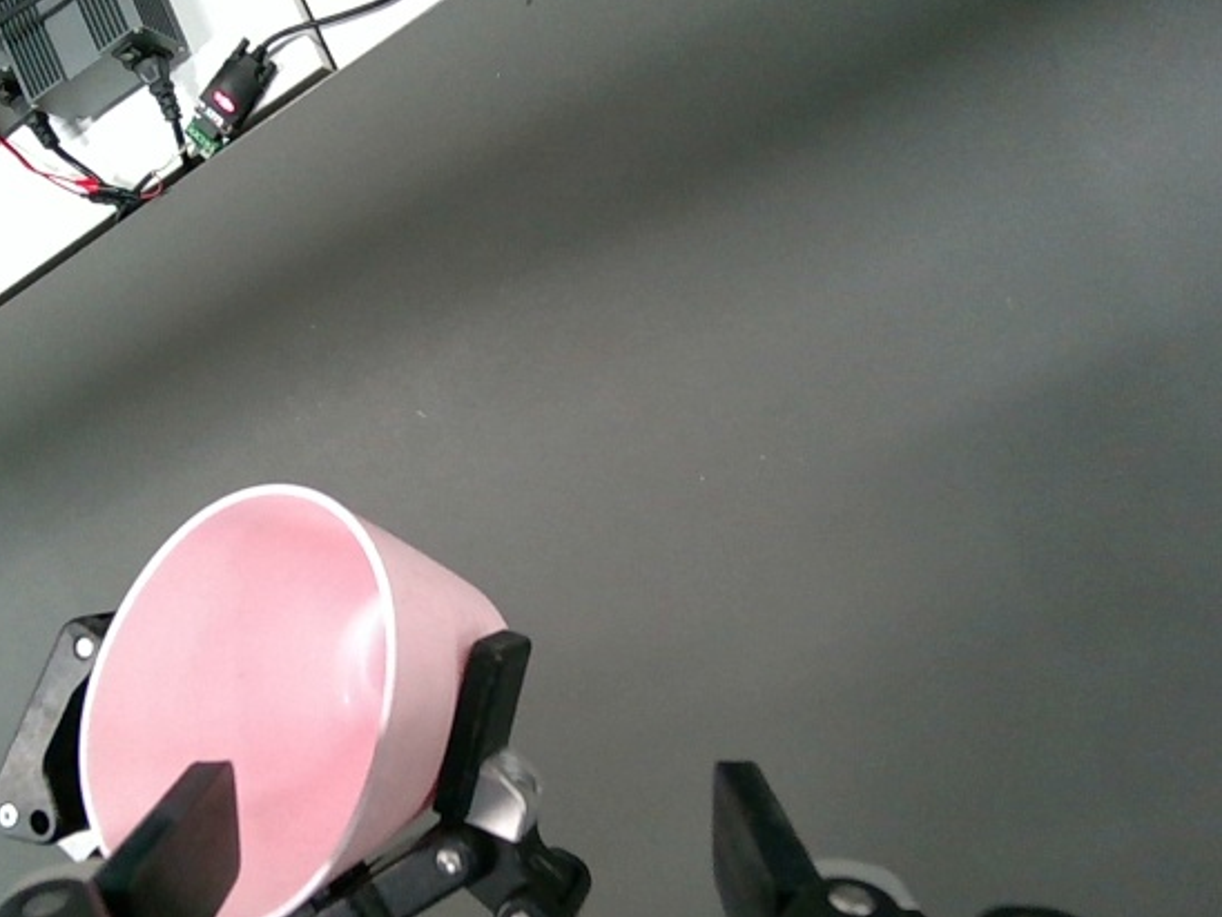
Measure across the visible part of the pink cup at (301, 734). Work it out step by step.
Real size ≈ 7.5 cm
Edges: (113, 622), (425, 809)
Size in the image = √((425 − 113)² + (809 − 622)²) = 364 px
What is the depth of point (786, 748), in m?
0.607
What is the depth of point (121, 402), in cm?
72.3
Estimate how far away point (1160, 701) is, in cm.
53.3
